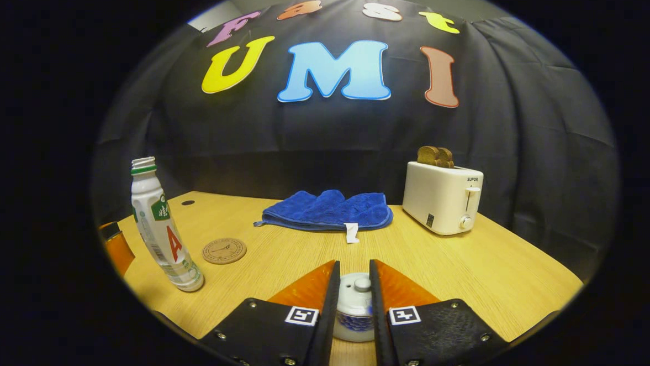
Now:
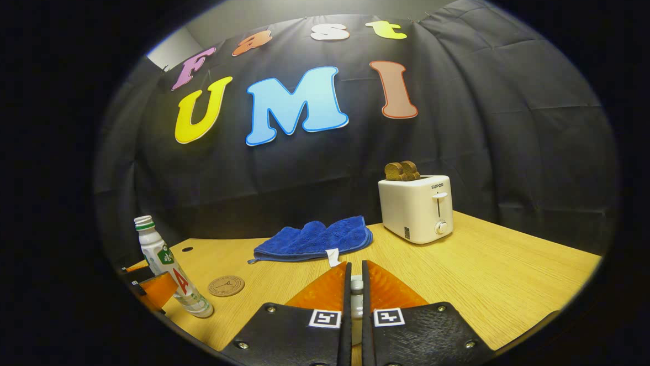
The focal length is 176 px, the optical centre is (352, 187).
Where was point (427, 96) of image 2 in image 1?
[470, 92]
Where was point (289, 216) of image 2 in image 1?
[307, 180]
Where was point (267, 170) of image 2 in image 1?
[294, 129]
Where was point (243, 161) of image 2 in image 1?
[270, 117]
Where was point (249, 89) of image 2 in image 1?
[291, 49]
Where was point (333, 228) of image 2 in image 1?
[353, 201]
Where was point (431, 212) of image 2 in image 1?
[460, 204]
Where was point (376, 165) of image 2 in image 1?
[407, 145]
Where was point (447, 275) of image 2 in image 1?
[466, 271]
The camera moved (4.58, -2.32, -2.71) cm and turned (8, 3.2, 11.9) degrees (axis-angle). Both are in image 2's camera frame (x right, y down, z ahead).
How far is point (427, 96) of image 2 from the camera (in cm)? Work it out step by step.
Match in image 1: (470, 92)
Lens distortion: too large to triangulate
Depth ~ 66.7 cm
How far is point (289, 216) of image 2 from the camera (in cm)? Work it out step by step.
Match in image 1: (307, 180)
Lens distortion: small
Corrected for the turn = (307, 180) rotated by (-8, -3.2, -11.9) degrees = (298, 215)
Shift in x = 298 - 289 = 9 px, too small to triangulate
Depth ~ 58.7 cm
